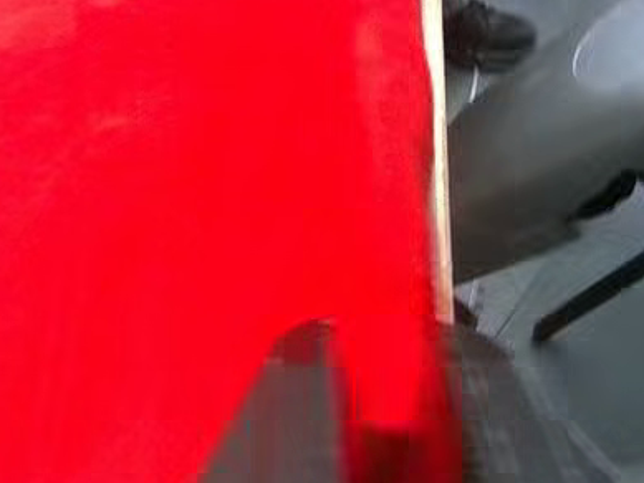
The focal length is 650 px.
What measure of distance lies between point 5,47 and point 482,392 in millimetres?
158

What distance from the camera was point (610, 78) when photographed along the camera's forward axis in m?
0.309

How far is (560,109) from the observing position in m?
0.329

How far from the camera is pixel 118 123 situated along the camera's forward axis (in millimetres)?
150

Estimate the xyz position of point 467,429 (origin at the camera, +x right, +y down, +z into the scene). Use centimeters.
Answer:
(1.6, 2.0, 6.9)

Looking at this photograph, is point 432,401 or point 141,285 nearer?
point 432,401

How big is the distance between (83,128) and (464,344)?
0.350ft

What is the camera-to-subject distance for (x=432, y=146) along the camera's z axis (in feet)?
0.376

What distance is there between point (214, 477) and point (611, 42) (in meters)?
0.314

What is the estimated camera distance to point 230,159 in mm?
136

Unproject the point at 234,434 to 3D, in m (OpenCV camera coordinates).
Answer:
(-0.009, 0.021, 0.069)

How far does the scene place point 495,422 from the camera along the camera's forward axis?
70mm

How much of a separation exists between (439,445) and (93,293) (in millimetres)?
75

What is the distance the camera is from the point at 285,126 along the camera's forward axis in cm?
13.5

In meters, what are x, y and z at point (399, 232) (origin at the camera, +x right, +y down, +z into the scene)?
(0.012, -0.001, 0.102)

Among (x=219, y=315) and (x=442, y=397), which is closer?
(x=442, y=397)

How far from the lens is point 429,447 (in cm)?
7.7

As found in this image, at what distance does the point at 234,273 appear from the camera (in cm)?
12.0

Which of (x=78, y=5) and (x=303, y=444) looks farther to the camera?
(x=78, y=5)

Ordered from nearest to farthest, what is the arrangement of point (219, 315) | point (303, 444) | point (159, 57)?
point (303, 444) < point (219, 315) < point (159, 57)

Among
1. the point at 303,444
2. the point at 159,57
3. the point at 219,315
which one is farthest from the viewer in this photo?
the point at 159,57

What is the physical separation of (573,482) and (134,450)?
68 millimetres

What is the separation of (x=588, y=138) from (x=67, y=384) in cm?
28.3
